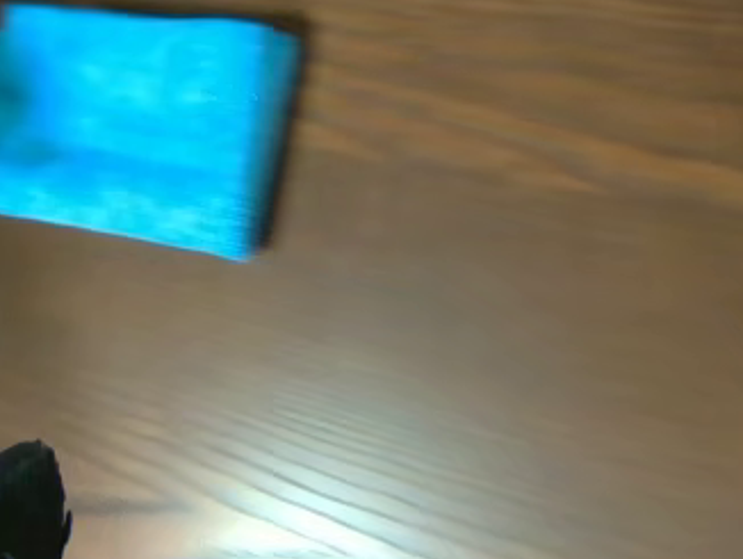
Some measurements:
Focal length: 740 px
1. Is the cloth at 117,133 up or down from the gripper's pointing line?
The gripper should go down.
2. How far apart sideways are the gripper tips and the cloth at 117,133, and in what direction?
About 141 millimeters left.
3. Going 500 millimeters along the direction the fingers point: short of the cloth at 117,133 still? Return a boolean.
False
